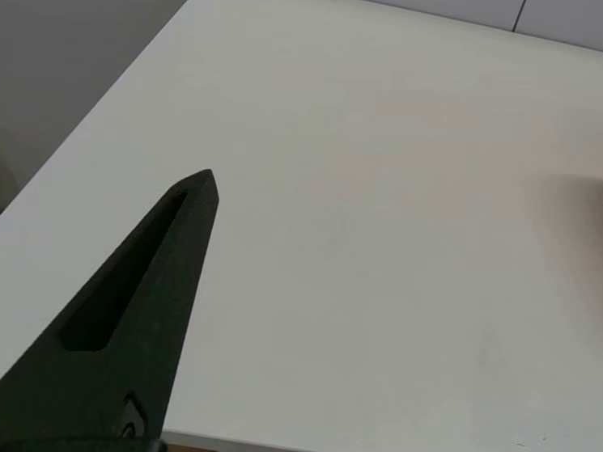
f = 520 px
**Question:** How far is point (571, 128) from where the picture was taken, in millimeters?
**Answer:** ~529 millimeters

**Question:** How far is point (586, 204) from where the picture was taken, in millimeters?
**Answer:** ~443 millimeters

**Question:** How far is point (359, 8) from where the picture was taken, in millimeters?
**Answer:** ~676 millimeters

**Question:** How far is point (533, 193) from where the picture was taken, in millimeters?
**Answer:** ~448 millimeters

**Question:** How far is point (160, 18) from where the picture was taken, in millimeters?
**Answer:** ~809 millimeters

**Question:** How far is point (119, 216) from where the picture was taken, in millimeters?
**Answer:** ~393 millimeters

